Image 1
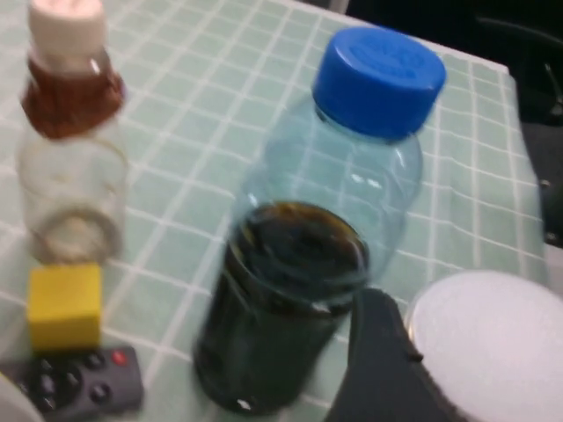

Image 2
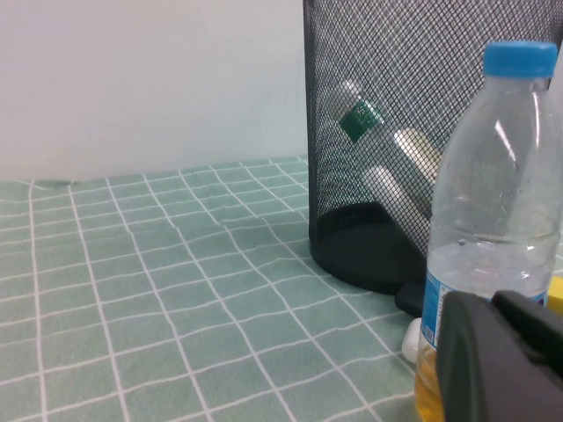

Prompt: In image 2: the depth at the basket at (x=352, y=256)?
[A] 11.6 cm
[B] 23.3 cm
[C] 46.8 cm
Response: C

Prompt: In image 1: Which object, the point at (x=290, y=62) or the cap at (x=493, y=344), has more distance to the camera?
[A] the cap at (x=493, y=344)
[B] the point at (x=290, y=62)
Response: B

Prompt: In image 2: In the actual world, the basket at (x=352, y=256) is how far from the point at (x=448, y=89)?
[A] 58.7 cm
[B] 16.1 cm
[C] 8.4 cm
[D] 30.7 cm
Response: B

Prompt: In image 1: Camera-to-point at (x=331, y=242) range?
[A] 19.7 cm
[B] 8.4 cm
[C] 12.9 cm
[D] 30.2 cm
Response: A

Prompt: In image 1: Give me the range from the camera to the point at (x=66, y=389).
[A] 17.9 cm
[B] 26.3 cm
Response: B

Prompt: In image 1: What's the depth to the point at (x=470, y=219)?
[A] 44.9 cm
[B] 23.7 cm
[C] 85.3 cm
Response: A

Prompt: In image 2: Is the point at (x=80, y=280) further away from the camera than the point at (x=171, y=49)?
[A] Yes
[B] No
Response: B

